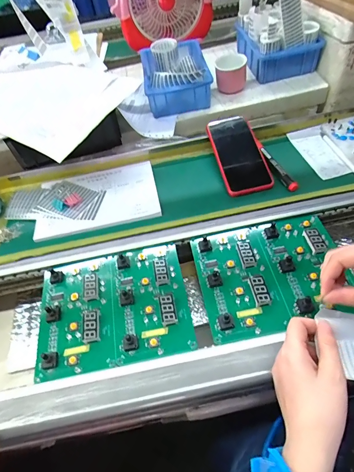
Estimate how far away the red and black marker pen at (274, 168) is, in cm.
52.7
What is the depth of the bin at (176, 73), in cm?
63.6
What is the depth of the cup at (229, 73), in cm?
61.5
